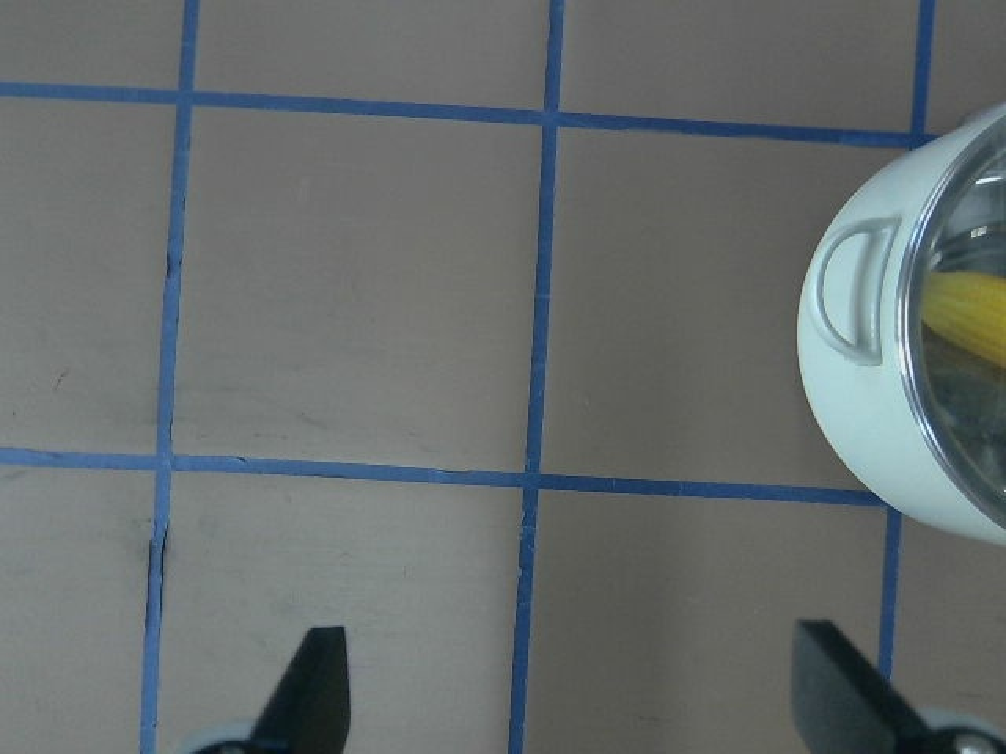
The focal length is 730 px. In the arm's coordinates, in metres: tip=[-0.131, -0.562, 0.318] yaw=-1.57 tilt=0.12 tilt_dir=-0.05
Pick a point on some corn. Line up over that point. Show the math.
Corn: at (962, 302)
Going straight down, the gripper lands at: (523, 475)
Error right in the image: about 0.239 m
Error up in the image: about 0.102 m
Image right, in the arm's axes = (cos(yaw), sin(yaw)) = (cos(-1.57), sin(-1.57)) = (0.001, -1.000)
Image up, in the arm's axes = (-sin(yaw), cos(yaw)) = (1.000, 0.001)
Move = error right * image right + error up * image up = 0.239 * (0.001, -1.000) + 0.102 * (1.000, 0.001) = (0.102, -0.239) m
Target = tip + move = (-0.131, -0.562) + (0.102, -0.239) = (-0.029, -0.801) m
Distance to move = sqrt(0.102^2 + (-0.239)^2) = 0.260 m
Lined up to begin with (within 0.02 m)? 0.260 >= 0.02, so no
